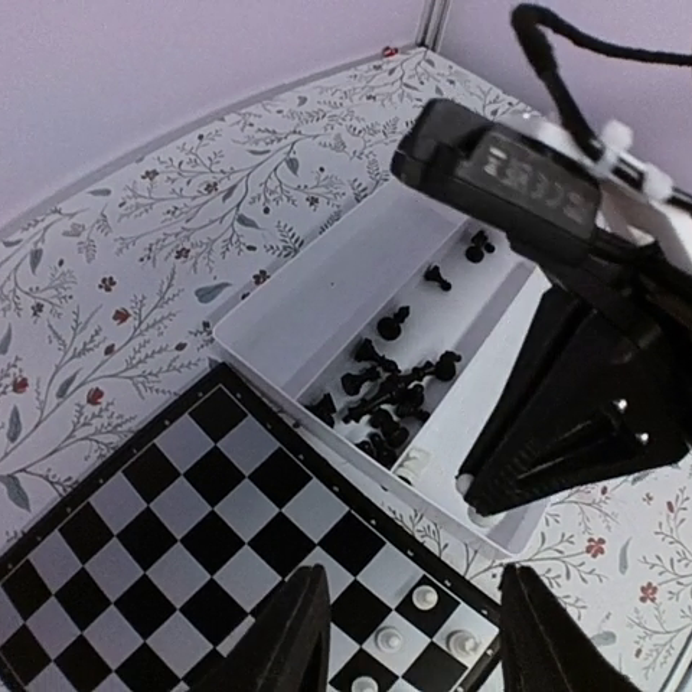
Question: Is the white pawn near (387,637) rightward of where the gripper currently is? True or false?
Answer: False.

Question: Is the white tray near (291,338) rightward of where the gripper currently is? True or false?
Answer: False.

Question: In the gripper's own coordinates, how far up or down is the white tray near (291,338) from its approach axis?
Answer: Move the gripper 74 millimeters down.

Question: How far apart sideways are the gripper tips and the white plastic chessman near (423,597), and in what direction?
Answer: About 5 millimeters right.

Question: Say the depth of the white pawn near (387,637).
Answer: It's roughly 264 millimeters from the lens.

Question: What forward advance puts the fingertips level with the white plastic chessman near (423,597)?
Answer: 120 millimeters more.

